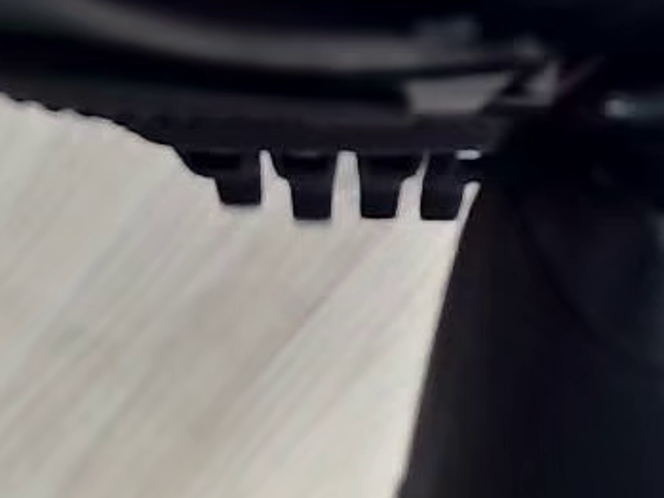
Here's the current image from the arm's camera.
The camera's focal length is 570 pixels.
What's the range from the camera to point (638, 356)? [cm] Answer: 6.3 cm
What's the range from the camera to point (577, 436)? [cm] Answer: 7.5 cm
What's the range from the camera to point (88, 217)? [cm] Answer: 46.1 cm
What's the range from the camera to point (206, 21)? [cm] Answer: 7.5 cm
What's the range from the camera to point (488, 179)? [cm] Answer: 6.8 cm
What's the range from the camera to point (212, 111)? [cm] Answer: 6.1 cm
